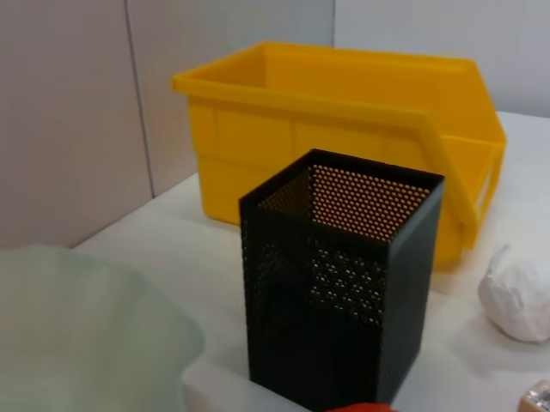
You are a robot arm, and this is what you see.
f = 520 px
[INFO] the pen holder seen at (344, 291) vs the trash can seen at (344, 130) farther: The trash can.
[INFO] distance from camera to point (460, 366): 11.4 inches.
[INFO] more distant: point (83, 150) or point (172, 204): Point (172, 204).
[INFO] point (495, 249) minus point (315, 337) depth: 6.0 inches.
[INFO] farther from camera (point (298, 371) vs point (483, 324)): Point (483, 324).
